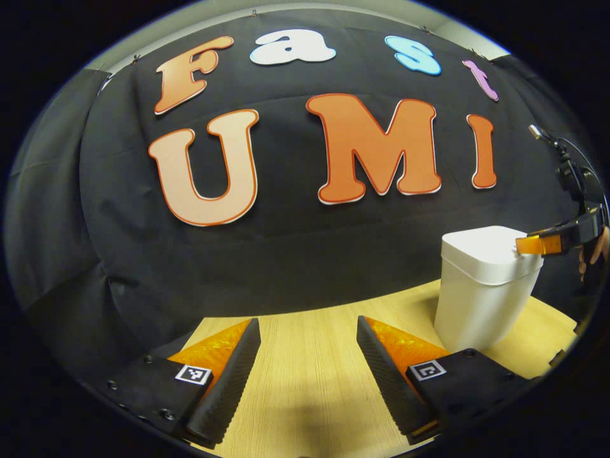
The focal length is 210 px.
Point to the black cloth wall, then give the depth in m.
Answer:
(292, 266), 0.508 m

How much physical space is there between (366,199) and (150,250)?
613 mm

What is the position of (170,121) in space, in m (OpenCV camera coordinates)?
(-0.353, -0.326, 0.376)

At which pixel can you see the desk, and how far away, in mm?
(311, 381), 313 mm

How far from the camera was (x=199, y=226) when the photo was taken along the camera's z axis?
46.1 cm

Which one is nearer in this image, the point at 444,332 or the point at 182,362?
the point at 182,362

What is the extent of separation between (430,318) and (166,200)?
0.786 metres

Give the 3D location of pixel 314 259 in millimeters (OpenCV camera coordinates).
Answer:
(23, 86, 505)

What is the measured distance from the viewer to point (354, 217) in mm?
476

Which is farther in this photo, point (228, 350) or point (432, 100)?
point (432, 100)

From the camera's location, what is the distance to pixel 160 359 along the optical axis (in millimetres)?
59

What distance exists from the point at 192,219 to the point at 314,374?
1.645ft

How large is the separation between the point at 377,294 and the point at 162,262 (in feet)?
2.140

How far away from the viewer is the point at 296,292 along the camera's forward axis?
0.536 m

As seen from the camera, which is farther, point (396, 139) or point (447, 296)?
point (396, 139)

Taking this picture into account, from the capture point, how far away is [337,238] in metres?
0.490

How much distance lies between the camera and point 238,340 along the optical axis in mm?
102

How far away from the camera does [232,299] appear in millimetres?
534

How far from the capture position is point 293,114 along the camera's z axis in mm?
395
